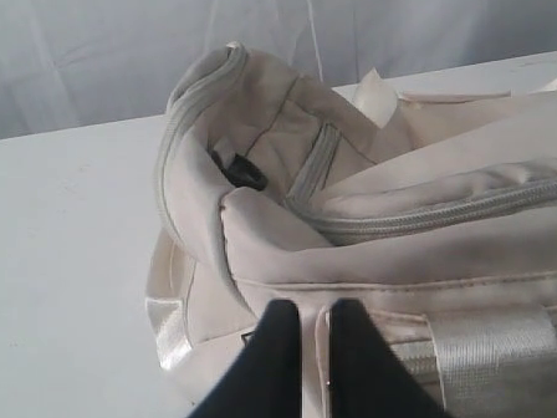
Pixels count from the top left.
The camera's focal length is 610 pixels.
Answer this for the image: the surface at x=187, y=297 closer to the camera than the surface at x=4, y=224? Answer yes or no. -> Yes.
camera to the surface at x=308, y=11 distance pls
Give it in centimeters. -> Approximately 73.6 centimetres.
Please report the distance between the lens and the surface at x=162, y=11. Give it in centimeters. -> Approximately 70.8 centimetres.
i need the depth for the surface at x=474, y=202
Give it in centimeters. -> Approximately 21.8 centimetres.
Is the surface at x=373, y=340 farther from the camera than the surface at x=37, y=13? Answer yes or no. -> No.
Say how far the surface at x=474, y=202 is from the surface at x=187, y=297. Give it in centimeters. -> Approximately 17.1 centimetres.
